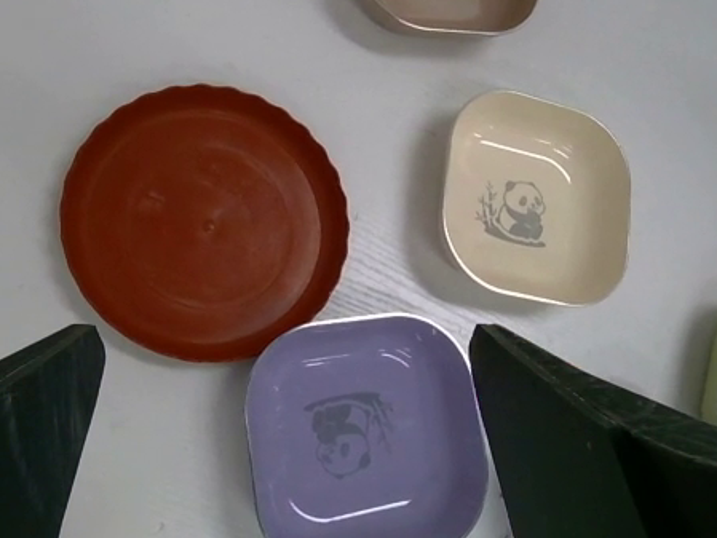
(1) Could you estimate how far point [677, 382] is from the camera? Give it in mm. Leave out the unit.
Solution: 483
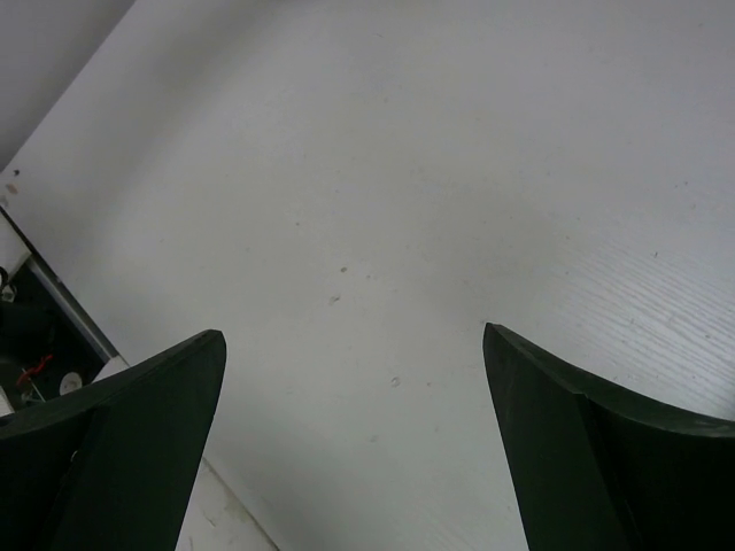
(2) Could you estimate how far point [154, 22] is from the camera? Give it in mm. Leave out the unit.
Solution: 599
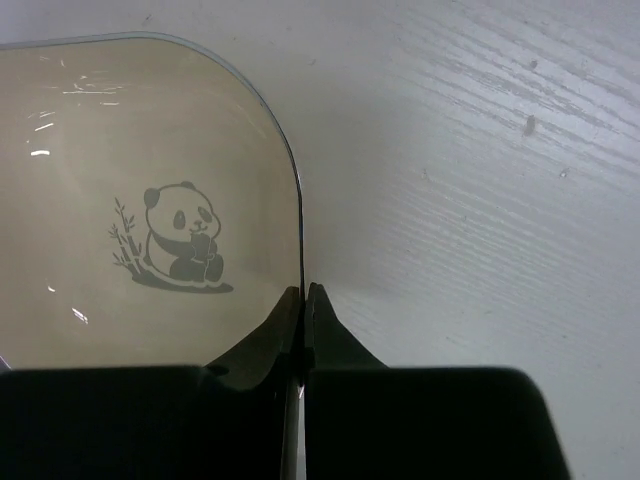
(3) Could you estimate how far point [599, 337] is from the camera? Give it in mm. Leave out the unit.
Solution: 152
